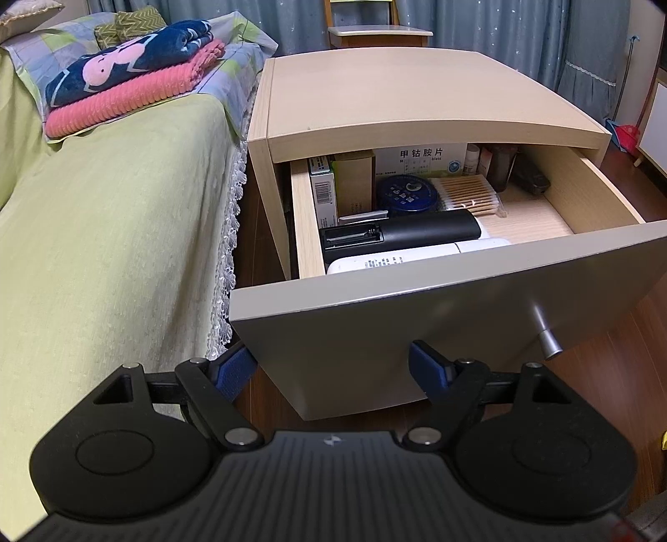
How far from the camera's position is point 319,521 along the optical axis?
0.131ft

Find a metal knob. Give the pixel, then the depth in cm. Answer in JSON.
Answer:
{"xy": [546, 338], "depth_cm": 14.7}

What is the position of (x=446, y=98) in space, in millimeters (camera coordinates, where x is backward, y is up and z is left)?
(-245, 161, -102)

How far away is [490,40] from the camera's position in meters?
1.24

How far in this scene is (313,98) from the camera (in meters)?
0.26

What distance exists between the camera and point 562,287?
0.406 ft

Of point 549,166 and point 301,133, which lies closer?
point 301,133

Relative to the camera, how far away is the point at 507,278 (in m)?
0.11

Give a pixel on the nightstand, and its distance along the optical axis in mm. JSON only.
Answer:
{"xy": [417, 96], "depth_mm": 248}

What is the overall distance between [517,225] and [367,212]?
0.17 m

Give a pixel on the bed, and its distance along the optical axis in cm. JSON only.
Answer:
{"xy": [104, 208], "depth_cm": 29.2}

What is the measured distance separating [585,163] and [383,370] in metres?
0.32

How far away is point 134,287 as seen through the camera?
0.26 m

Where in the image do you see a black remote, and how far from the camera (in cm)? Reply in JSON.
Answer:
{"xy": [399, 232], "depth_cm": 26.4}

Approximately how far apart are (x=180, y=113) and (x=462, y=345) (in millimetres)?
597

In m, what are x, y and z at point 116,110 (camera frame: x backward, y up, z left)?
(-0.549, 0.399, 0.542)

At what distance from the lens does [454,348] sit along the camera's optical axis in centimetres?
14.1

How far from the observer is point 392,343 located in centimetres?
13.1

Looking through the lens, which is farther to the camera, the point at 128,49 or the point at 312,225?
the point at 128,49

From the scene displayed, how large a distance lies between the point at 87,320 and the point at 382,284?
9.99 inches

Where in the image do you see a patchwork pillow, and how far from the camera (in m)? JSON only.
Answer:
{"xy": [234, 54], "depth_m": 0.900}

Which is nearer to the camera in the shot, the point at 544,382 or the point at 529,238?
the point at 544,382
